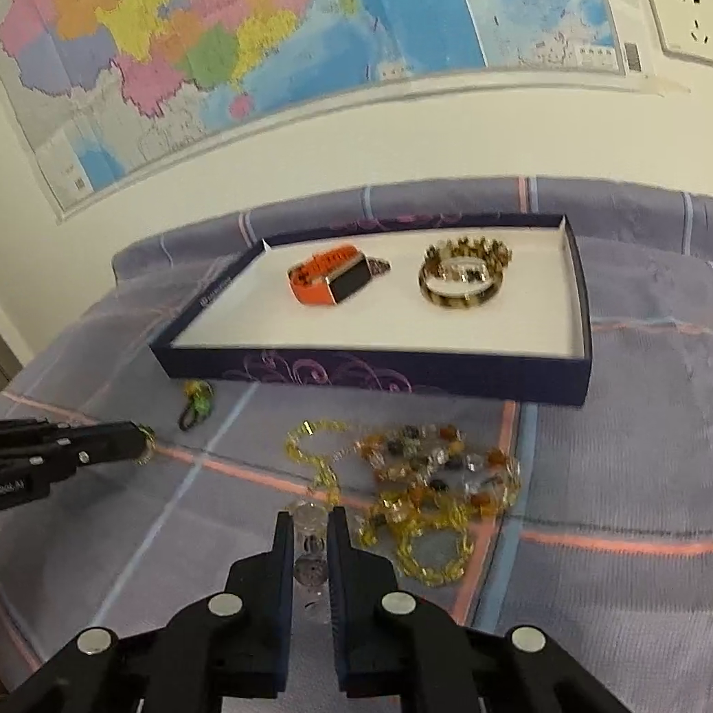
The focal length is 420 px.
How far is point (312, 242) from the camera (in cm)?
38.7
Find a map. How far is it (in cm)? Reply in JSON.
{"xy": [131, 88], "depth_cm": 40.6}
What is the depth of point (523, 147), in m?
0.296
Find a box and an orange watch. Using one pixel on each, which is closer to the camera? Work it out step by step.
Box: pixel (440, 362), depth ≈ 20.0 cm
Orange watch: pixel (333, 275), depth ≈ 30.0 cm
Depths: 20.0 < 30.0
Answer: box
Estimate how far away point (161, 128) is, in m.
0.446
